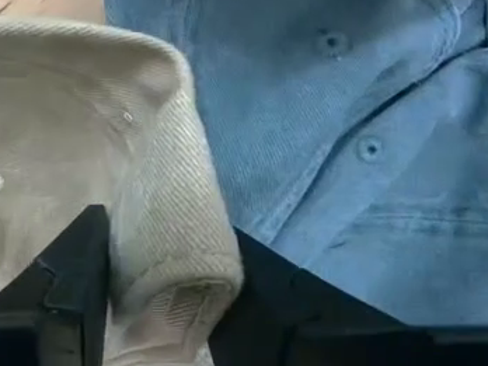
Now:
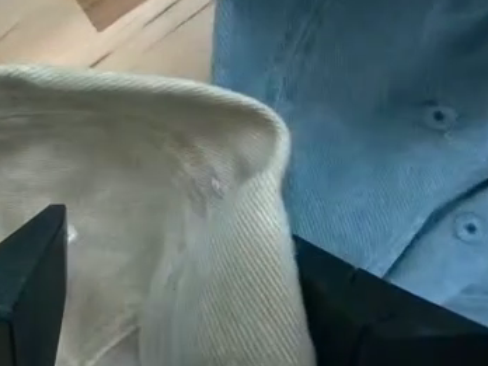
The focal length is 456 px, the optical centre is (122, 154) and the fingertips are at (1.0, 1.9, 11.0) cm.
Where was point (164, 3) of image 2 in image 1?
out of view
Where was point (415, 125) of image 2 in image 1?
[311, 53]
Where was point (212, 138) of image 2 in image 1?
[119, 78]
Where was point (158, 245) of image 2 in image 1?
[86, 184]
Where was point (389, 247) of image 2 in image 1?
[300, 170]
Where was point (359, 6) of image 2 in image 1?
out of view
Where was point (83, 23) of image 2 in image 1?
out of view
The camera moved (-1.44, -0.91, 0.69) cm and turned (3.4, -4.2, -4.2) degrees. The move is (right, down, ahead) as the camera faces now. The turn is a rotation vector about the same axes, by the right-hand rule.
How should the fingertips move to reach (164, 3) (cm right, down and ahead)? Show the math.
Match in image 1: out of view, so can't triangulate
Estimated depth ≈ 11.3 cm
Right of the camera = (x − centre x) × depth / focal length = (164 − 122) × 11.3 / 456 = 1.0 cm
Down from the camera = (y − centre y) × depth / focal length = (3 − 154) × 11.3 / 456 = -3.7 cm
From the fingertips = (right, down, depth) − fingertips = (1.0, -3.7, 11.3) − (1.0, 1.9, 11.0) = (0.0, -5.6, 0.3) cm
Between the fingers? no
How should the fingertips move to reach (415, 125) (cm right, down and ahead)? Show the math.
Match in image 1: (311, 53)
Lens distortion: small
With the camera's turn undone = (311, 53) rotated by (-3.4, 4.2, 4.2) degrees = (355, 94)
Disparity in x = 355 − 415 = -60 px
Pixels from centre = 355 − 122 = 233 px
Depth = (focal length × move right − pixels from centre × move ahead) / disparity = (456 × (-1.44) − 233 × 0.69) / (-60) = (-656.64 − 160.77) / (-60) = -817.41 / (-60) = 13.6 cm
Right of the camera ≈ 8.9 cm
Down from the camera ≈ -0.9 cm
From the fingertips = (right, down, depth) − fingertips = (8.9, -0.9, 13.6) − (1.0, 1.9, 11.0) = (7.9, -2.8, 2.6) cm
Between the fingers? no
